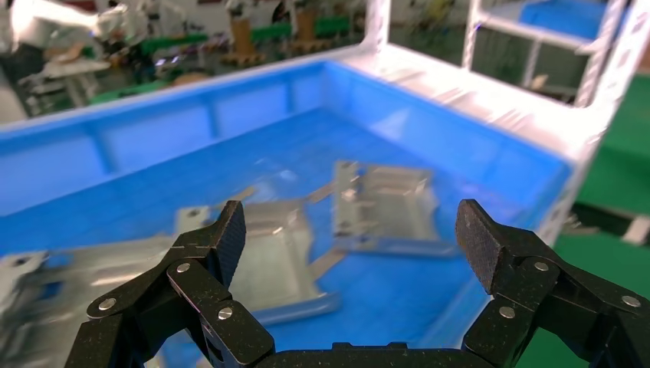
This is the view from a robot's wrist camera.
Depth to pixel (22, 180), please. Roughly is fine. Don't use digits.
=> Thirty centimetres
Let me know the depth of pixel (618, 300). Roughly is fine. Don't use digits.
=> Nine centimetres
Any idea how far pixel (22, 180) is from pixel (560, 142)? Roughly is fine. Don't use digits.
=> Sixty-four centimetres
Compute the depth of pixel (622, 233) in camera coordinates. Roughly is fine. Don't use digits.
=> Seventy centimetres
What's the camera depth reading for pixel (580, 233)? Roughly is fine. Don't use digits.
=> Seventy centimetres
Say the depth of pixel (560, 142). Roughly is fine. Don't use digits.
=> Forty-eight centimetres
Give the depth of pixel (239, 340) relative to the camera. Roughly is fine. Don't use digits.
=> Eight centimetres
